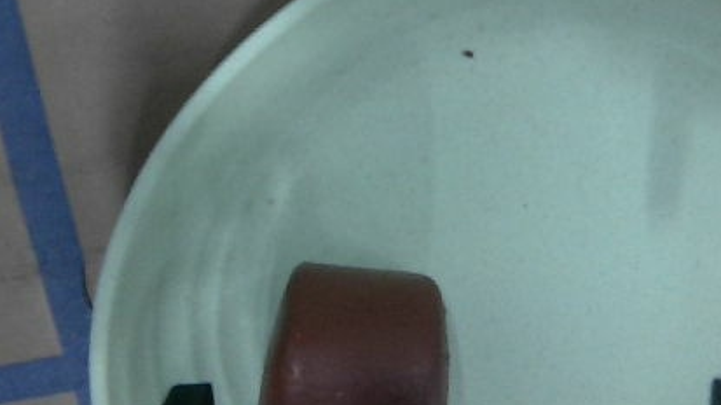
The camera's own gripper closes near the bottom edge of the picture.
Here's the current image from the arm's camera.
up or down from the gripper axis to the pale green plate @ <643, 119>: up
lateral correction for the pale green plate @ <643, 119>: right
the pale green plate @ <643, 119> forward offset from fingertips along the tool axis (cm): 2.5
